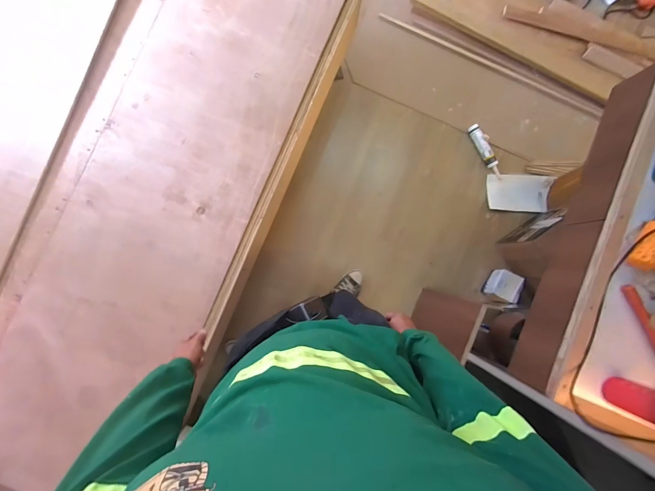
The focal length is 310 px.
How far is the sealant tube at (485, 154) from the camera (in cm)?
144.2
